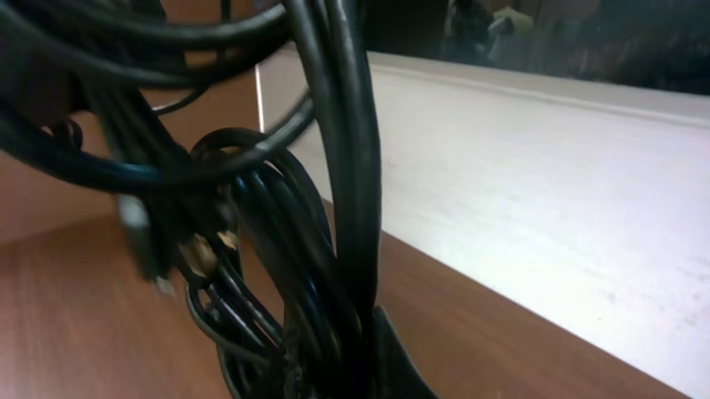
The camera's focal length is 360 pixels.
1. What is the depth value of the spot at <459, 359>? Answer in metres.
It's about 0.554 metres away.
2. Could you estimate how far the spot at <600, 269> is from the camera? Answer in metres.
Maybe 0.545 metres.
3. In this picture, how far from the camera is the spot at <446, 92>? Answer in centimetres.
I'd say 64.1 centimetres.
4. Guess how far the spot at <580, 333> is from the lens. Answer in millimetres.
I'd estimate 598 millimetres.
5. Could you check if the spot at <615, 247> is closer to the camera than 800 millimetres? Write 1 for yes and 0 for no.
1
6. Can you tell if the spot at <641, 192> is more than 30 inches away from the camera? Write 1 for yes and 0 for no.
0
